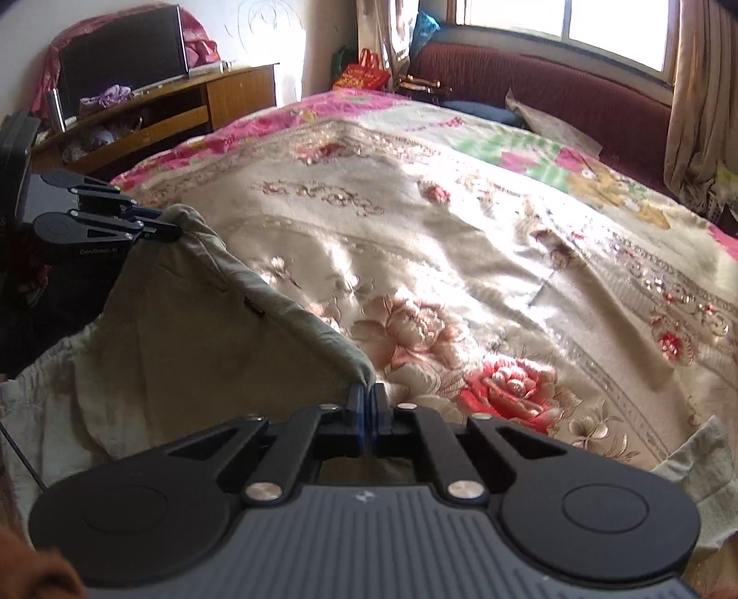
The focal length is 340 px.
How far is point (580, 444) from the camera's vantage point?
0.24 m

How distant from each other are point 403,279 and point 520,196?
32.4 cm

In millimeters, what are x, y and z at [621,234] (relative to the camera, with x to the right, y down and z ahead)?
(459, -132, 472)

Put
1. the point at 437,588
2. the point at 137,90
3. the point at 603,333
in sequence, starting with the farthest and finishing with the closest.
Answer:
the point at 137,90, the point at 603,333, the point at 437,588

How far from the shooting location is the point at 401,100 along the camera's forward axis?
107.4 cm

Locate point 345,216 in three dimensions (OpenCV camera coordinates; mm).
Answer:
(-25, -128, 464)

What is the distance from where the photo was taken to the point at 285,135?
0.75 metres

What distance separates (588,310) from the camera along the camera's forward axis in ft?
1.14

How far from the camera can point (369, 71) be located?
179.7 cm

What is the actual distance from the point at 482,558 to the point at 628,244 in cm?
61.8

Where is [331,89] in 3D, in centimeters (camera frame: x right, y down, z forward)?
(-23.1, -157.0, 209.0)

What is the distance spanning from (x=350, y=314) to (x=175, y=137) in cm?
123.8

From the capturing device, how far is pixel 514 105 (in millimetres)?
1440

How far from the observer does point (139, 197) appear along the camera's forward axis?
1.821 ft

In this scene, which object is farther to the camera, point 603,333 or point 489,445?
point 603,333

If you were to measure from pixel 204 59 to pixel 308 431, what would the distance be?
1863 mm

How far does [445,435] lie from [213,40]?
1.97m

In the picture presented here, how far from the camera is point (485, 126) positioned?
0.87m

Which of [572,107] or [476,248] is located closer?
[476,248]

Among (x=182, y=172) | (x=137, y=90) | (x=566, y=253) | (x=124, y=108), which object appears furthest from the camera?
(x=137, y=90)

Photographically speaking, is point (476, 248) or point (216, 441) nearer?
point (216, 441)

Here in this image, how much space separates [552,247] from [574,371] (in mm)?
205

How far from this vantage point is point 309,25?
5.371ft
